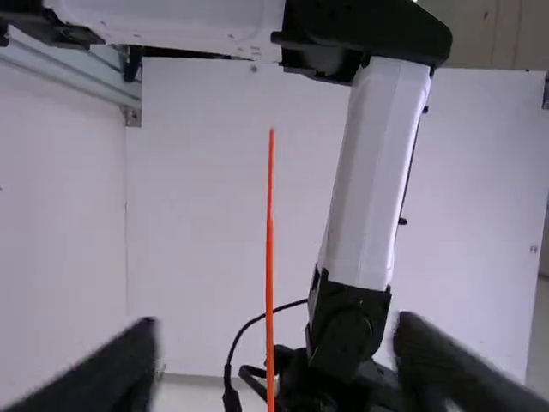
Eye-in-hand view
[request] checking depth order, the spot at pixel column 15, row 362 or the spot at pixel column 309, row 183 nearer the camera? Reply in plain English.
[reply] It looks like the spot at pixel column 15, row 362 is nearer.
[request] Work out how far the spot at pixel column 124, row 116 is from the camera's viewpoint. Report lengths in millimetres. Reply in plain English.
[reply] It's about 769 mm away.
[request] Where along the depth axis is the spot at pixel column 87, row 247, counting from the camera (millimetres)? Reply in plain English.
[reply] Roughly 659 mm from the viewpoint.
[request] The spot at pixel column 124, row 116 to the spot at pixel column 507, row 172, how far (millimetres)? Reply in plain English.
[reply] About 883 mm.
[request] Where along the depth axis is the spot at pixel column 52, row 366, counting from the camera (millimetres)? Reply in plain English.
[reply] The depth is 578 mm.
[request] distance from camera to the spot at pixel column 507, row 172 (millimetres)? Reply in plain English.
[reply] Roughly 757 mm.
